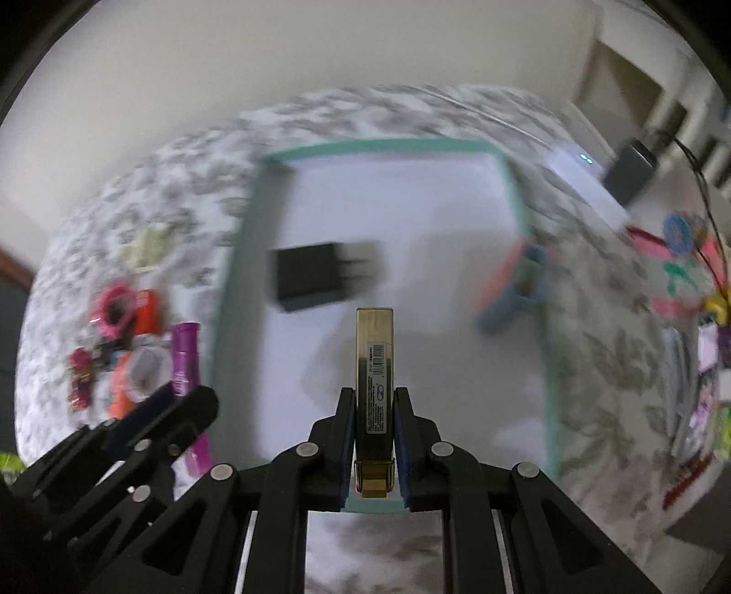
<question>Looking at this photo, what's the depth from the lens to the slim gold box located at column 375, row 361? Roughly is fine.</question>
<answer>11 cm.</answer>
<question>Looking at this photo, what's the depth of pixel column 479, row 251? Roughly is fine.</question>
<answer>21 cm.</answer>
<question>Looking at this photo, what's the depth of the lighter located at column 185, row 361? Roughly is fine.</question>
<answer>11 cm.</answer>
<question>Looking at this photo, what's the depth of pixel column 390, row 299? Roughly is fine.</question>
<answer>20 cm.</answer>
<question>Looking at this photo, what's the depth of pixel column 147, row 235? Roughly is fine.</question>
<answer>24 cm.</answer>
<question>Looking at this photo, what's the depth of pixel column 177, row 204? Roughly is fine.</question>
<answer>28 cm.</answer>
